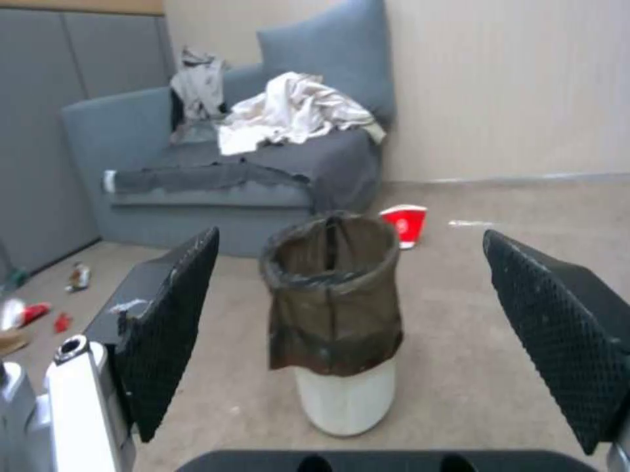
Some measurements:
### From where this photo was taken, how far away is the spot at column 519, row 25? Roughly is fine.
127 centimeters

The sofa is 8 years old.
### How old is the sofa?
8 years

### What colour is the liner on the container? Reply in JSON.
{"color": "dark brown"}

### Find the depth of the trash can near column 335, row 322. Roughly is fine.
49 centimeters

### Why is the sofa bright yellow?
It isn't; it's blue-grey.

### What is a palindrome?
It is a word or phrase that reads the same forwards and backwards.

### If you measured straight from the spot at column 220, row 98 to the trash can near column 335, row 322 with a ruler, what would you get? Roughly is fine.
157 centimeters

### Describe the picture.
A lined waste container stands on a floor between two dark gripper fingers, with litter around it and a sofa holding crumpled cloth behind.

